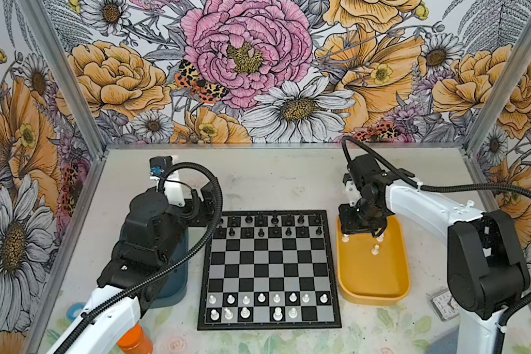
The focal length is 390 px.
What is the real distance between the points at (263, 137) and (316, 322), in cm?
61.5
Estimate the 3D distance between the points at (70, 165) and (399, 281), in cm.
94.4
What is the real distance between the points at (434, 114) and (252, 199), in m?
0.613
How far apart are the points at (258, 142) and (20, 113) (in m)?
0.654
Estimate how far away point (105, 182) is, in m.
1.162
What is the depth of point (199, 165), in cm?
60.8
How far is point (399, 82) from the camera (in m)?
1.099
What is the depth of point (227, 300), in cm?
88.7
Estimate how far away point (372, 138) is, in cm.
126.3
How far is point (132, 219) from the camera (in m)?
0.565
